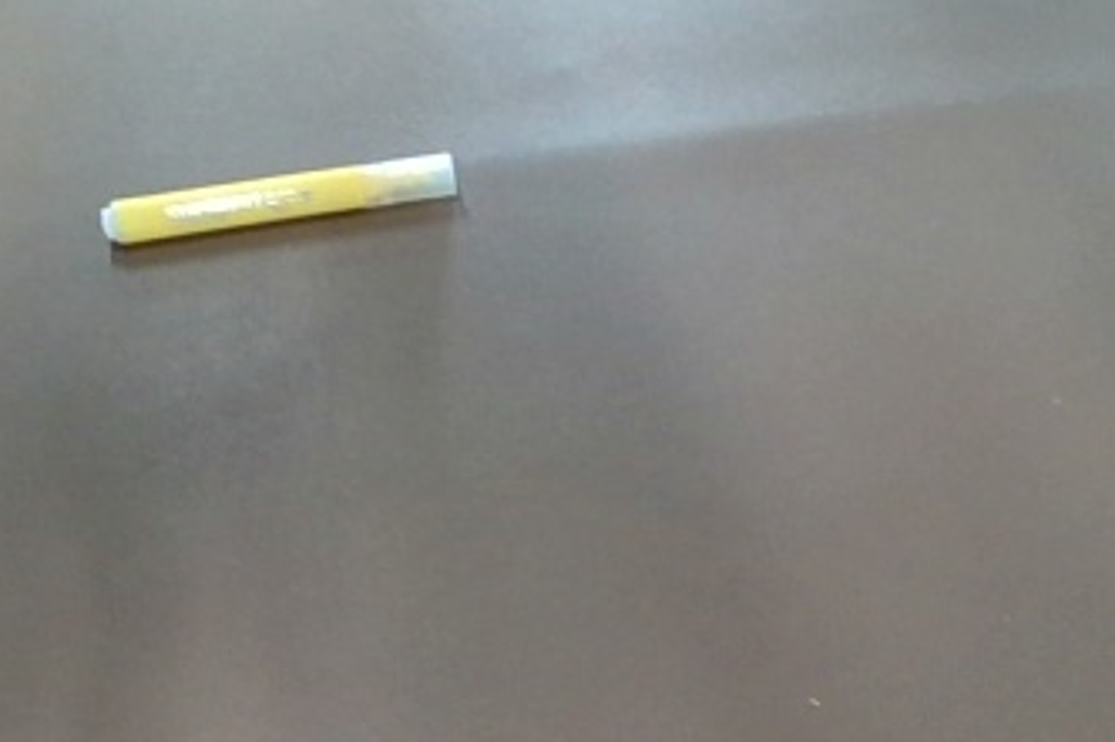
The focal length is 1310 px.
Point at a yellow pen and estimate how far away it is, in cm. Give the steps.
Pixel: (283, 203)
Endpoints: (101, 226), (453, 176)
Size in pixels = sqrt((453 - 101)^2 + (226 - 176)^2) = 356 px
True size: about 13.4 cm
Depth = focal length * true size / size in pixels = 1310 * 13.4 / 356 = 49.3 cm
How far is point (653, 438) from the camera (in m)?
0.416
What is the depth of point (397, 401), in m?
0.433
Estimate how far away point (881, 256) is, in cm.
46.4
